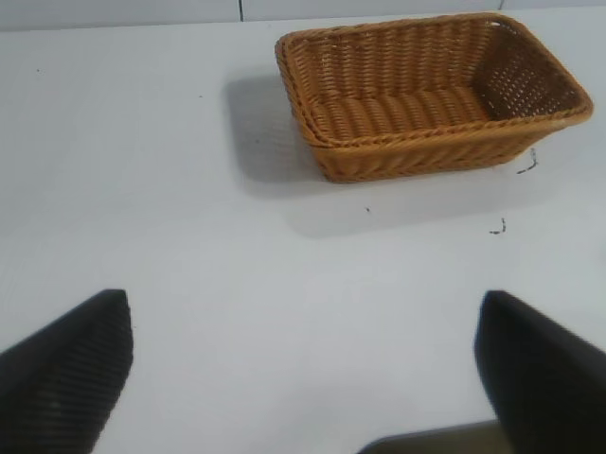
Q: Give me the range from the camera to pixel x=190, y=84. Don't use digits.
A: Fifty-five centimetres.
Q: What's the depth of pixel x=56, y=359 in this frame? Don't use digits.
A: Nine centimetres.
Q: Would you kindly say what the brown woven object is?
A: It is an empty, rectangular wicker-style basket.
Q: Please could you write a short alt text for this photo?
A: An empty brown woven basket sits on a white surface, with dark gripper fingers blurred at the lower edges.
Q: Give me the depth of pixel x=491, y=55. Don't use digits.
A: Fifty-three centimetres.
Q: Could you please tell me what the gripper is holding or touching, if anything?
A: Nothing that can be seen.
Q: Check whether the distance from the camera to pixel x=147, y=434 is below 20 centimetres. Write 1 for yes and 0 for no.
A: 0
